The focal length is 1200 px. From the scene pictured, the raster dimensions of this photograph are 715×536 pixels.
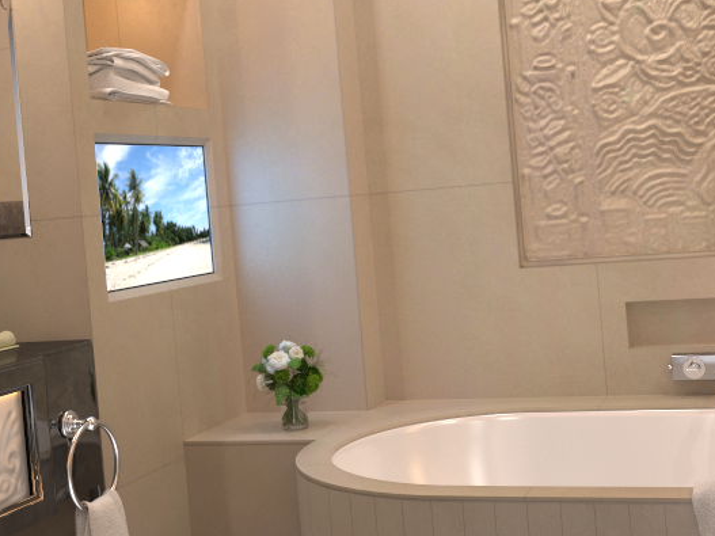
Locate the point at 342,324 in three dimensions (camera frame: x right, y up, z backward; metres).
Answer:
(-0.04, -0.16, -3.37)

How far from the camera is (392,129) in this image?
135 inches

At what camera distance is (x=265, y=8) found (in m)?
3.37

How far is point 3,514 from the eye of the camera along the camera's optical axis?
2355mm

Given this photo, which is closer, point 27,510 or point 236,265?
point 27,510

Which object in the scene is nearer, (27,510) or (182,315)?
(27,510)

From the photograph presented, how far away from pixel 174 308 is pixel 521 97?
1.11 metres

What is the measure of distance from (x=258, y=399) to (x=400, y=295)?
0.51m

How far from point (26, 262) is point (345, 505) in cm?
95

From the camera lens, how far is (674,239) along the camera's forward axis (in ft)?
10.5

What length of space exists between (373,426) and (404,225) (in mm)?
627

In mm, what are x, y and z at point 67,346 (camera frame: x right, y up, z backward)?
(-640, -173, -2661)

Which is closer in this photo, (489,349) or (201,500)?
(201,500)

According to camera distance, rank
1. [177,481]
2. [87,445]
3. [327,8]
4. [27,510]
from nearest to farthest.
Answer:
[27,510] → [87,445] → [177,481] → [327,8]

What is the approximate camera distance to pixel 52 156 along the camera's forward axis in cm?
276

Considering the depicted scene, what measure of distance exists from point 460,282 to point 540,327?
0.84ft

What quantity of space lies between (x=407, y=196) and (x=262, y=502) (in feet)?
3.14

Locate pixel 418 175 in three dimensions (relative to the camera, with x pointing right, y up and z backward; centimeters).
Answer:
(17, 26, -341)

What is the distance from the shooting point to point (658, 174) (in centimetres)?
321

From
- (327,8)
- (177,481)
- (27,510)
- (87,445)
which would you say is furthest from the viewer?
(327,8)

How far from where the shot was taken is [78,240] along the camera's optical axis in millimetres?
2758

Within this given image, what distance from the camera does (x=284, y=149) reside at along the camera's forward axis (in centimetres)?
339

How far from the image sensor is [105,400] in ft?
9.19
